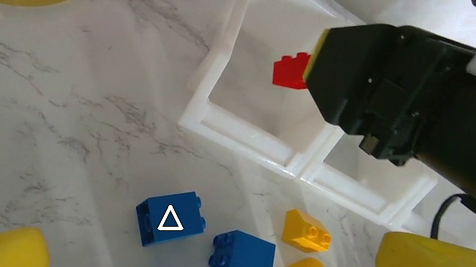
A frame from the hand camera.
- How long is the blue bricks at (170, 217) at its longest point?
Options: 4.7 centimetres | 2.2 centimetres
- 4.7 centimetres
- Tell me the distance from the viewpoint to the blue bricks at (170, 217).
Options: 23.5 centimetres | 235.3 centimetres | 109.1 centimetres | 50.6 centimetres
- 23.5 centimetres
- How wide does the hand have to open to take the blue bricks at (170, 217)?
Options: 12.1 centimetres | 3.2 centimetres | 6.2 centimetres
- 3.2 centimetres
